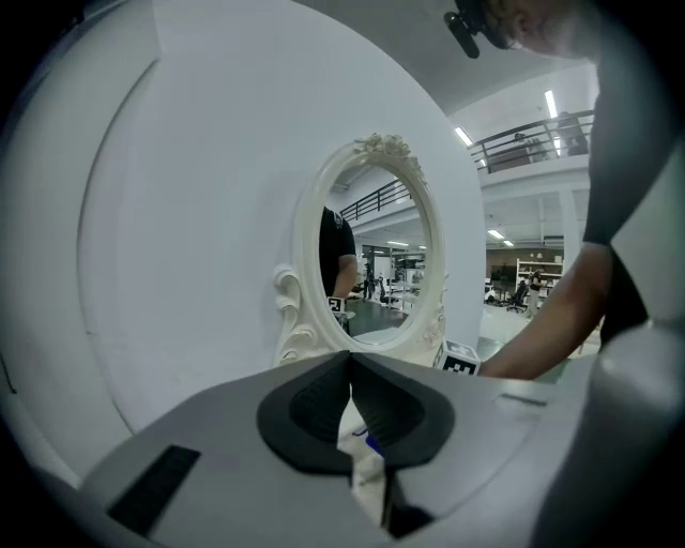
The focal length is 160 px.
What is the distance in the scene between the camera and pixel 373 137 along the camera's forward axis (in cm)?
37.1

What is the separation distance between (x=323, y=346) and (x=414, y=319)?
0.36 metres

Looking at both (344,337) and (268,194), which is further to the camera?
(344,337)

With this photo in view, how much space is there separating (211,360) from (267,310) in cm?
18.0

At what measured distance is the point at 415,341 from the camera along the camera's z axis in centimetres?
53.3

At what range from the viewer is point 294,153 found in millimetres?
326

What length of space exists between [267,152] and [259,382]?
43.1 centimetres

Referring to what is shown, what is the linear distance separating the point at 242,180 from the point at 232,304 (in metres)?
0.27

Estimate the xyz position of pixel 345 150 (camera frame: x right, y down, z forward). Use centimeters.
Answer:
(-0.1, -30.8, 34.8)

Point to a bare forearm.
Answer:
[556,320]

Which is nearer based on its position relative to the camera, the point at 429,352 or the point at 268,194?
the point at 268,194

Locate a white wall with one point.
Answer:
(193, 213)

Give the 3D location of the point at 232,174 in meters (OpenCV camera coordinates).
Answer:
(-0.244, -0.212, 0.276)

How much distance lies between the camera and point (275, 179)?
318 mm

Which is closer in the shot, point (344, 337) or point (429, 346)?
point (344, 337)

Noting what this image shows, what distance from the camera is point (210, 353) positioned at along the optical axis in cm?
27.6

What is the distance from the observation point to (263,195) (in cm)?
31.2

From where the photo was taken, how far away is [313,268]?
13.05 inches

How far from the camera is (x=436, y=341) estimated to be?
0.60 meters
